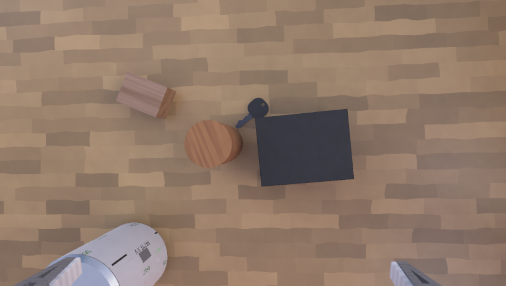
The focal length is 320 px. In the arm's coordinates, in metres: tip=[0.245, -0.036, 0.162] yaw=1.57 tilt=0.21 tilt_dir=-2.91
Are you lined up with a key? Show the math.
Key: at (254, 111)
Spot straight below the gripper: (265, 180)
Gap right in the image ≈ -0.012 m
Gap up in the image ≈ 0.075 m
Image right, in the arm's axes = (cos(yaw), sin(yaw)) = (cos(1.57), sin(1.57)) = (0.001, 1.000)
Image up, in the arm's axes = (-sin(yaw), cos(yaw)) = (-1.000, 0.001)
Move = gap right × image right + gap up × image up = -0.012 × (0.001, 1.000) + 0.075 × (-1.000, 0.001) = (-0.075, -0.012) m
Target = tip + move = (0.245, -0.036) + (-0.075, -0.012) = (0.170, -0.048) m
Distance to move = √((-0.075)² + (-0.012)²) = 0.076 m
Lined up (within 0.02 m)? 0.076 ≥ 0.02, so no
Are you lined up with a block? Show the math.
Block: at (145, 96)
Spot straight below the gripper: (265, 180)
Gap right in the image ≈ -0.122 m
Gap up in the image ≈ 0.090 m
Image right, in the arm's axes = (cos(yaw), sin(yaw)) = (cos(1.57), sin(1.57)) = (0.001, 1.000)
Image up, in the arm's axes = (-sin(yaw), cos(yaw)) = (-1.000, 0.001)
Move = gap right × image right + gap up × image up = -0.122 × (0.001, 1.000) + 0.090 × (-1.000, 0.001) = (-0.090, -0.122) m
Target = tip + move = (0.245, -0.036) + (-0.090, -0.122) = (0.155, -0.158) m
Distance to move = √((-0.090)² + (-0.122)²) = 0.152 m
Lined up (within 0.02 m)? 0.152 ≥ 0.02, so no
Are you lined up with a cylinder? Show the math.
Cylinder: at (212, 143)
Spot straight below the gripper: (265, 180)
Gap right in the image ≈ -0.041 m
Gap up in the image ≈ 0.041 m
Image right, in the arm's axes = (cos(yaw), sin(yaw)) = (cos(1.57), sin(1.57)) = (0.001, 1.000)
Image up, in the arm's axes = (-sin(yaw), cos(yaw)) = (-1.000, 0.001)
Move = gap right × image right + gap up × image up = -0.041 × (0.001, 1.000) + 0.041 × (-1.000, 0.001) = (-0.041, -0.041) m
Target = tip + move = (0.245, -0.036) + (-0.041, -0.041) = (0.204, -0.077) m
Distance to move = √((-0.041)² + (-0.041)²) = 0.058 m
Lined up (within 0.02 m)? 0.058 ≥ 0.02, so no
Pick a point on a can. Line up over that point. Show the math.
Can: at (122, 257)
Spot straight below the gripper: (265, 180)
Gap right in the image ≈ -0.120 m
Gap up in the image ≈ -0.057 m
Image right, in the arm's axes = (cos(yaw), sin(yaw)) = (cos(1.57), sin(1.57)) = (0.001, 1.000)
Image up, in the arm's axes = (-sin(yaw), cos(yaw)) = (-1.000, 0.001)
Move = gap right × image right + gap up × image up = -0.120 × (0.001, 1.000) + (-0.057) × (-1.000, 0.001) = (0.057, -0.120) m
Target = tip + move = (0.245, -0.036) + (0.057, -0.120) = (0.302, -0.156) m
Distance to move = √(0.057² + (-0.120)²) = 0.133 m
Lined up to begin with (within 0.02 m)? 0.133 ≥ 0.02, so no
